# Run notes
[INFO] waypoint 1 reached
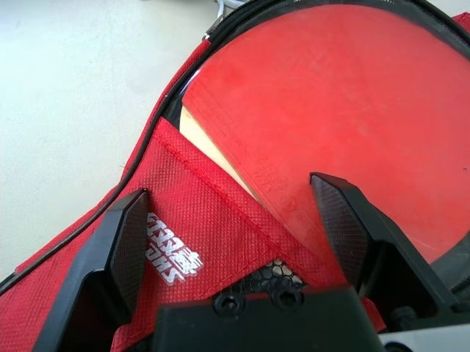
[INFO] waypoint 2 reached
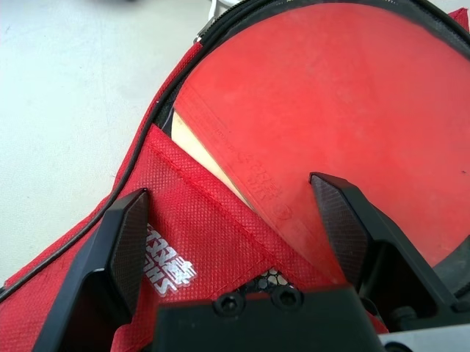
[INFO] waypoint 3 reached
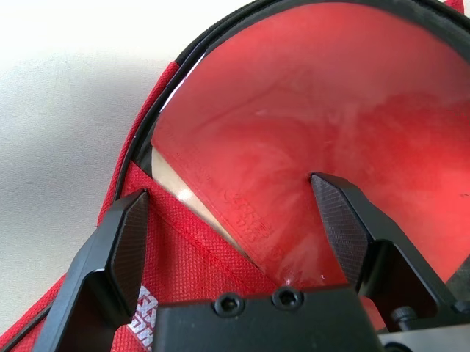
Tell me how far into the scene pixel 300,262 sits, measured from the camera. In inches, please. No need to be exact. 5 in.
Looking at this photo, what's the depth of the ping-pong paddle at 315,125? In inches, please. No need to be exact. 5 in.
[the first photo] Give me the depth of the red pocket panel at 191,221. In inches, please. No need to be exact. 4 in.
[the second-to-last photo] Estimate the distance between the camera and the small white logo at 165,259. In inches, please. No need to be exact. 4 in.
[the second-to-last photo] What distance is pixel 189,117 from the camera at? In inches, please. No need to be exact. 5 in.
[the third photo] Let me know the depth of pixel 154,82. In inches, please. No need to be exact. 6 in.
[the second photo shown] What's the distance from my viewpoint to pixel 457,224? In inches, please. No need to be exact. 5 in.
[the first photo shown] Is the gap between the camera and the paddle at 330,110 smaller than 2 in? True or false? False.
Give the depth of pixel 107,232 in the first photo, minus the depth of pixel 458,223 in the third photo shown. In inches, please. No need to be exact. -1 in.
